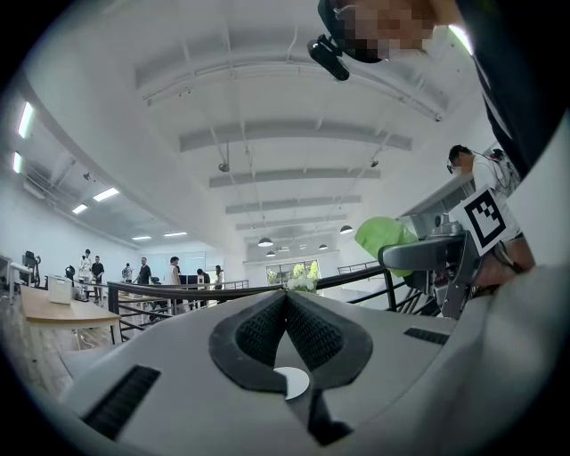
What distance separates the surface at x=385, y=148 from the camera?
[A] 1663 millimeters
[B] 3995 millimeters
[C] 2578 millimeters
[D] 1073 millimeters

C

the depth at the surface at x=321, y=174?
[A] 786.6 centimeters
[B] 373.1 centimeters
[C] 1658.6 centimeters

B

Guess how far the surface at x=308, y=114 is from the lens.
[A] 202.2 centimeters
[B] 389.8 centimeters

A

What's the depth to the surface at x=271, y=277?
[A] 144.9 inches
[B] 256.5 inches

B

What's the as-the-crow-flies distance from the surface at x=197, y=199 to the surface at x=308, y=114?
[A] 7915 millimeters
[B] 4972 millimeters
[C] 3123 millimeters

C

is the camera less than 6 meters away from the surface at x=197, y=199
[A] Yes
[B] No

A

